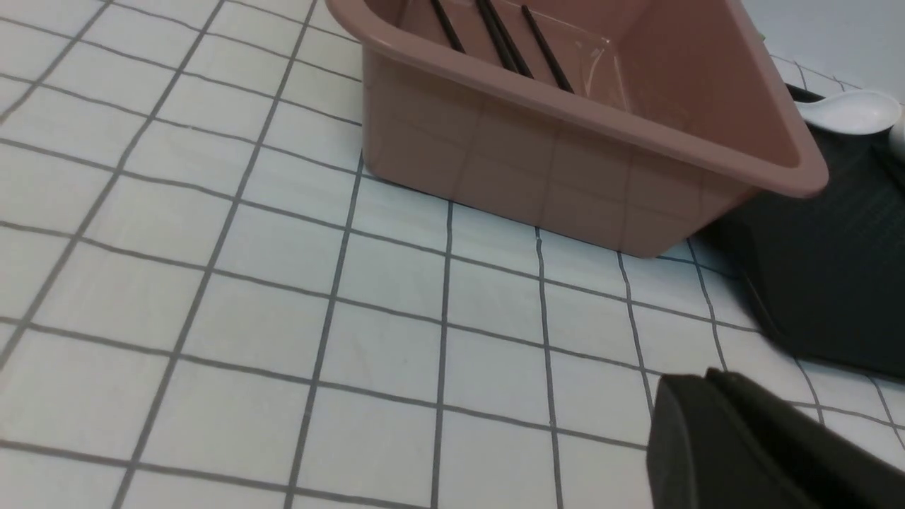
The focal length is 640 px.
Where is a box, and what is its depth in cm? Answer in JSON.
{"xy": [565, 141], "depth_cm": 27.2}
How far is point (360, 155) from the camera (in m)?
0.32
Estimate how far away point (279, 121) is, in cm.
31.7
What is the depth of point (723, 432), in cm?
9.6
